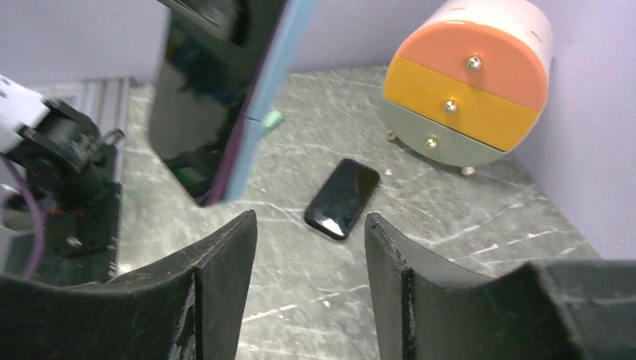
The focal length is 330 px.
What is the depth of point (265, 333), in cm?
39.6
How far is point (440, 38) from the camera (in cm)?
45.3
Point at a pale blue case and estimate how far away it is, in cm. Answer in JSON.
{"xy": [290, 31], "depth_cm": 12.6}
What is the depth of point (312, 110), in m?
0.670
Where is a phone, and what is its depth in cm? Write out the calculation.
Pixel: (343, 196)
Opposite edges: (322, 185), (362, 210)
Span in pixels = sqrt((362 - 322)^2 + (210 - 185)^2) = 47 px
Actual span ≈ 7.5 cm
Distance from the camera = focal length * actual span / span in pixels = 330 * 7.5 / 47 = 52.7 cm
